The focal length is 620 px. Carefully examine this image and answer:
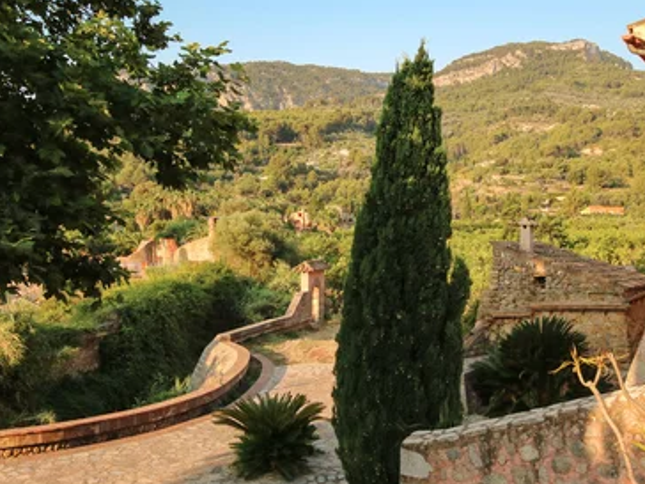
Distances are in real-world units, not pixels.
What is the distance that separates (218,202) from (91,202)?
156ft

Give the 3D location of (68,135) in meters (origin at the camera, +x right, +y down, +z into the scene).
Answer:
(-1.54, -0.65, 3.83)

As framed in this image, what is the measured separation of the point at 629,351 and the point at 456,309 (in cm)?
589

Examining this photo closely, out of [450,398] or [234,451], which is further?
[234,451]

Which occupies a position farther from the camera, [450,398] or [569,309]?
[569,309]

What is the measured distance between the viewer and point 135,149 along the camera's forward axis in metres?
3.98

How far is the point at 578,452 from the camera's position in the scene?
188 inches

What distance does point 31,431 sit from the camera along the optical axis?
9271 mm

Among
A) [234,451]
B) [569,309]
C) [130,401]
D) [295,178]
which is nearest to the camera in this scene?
[234,451]

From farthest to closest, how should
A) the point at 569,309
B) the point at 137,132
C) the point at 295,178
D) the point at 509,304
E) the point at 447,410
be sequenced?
the point at 295,178 > the point at 509,304 > the point at 569,309 > the point at 447,410 > the point at 137,132

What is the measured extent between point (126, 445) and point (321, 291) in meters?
12.6

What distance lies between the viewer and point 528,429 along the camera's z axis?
501 centimetres

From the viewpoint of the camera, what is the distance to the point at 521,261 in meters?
13.2

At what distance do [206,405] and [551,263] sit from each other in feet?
24.0

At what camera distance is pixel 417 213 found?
6.42 meters

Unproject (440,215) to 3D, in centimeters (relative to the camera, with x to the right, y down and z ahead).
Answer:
(124, -28, 643)

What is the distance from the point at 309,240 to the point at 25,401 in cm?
2429

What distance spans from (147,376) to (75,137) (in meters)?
14.7

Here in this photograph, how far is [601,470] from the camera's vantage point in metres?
4.68

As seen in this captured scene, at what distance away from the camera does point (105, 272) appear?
469 cm

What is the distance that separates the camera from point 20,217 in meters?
3.40

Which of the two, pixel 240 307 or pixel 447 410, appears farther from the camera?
pixel 240 307

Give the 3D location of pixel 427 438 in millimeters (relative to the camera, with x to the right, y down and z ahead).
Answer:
(942, 1741, 5510)
